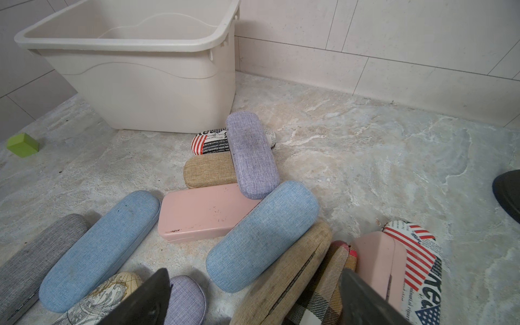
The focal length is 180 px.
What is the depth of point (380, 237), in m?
0.20
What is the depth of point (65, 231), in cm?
26.3
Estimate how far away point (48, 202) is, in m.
0.33
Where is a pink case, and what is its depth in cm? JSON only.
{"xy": [203, 212], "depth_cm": 26.7}
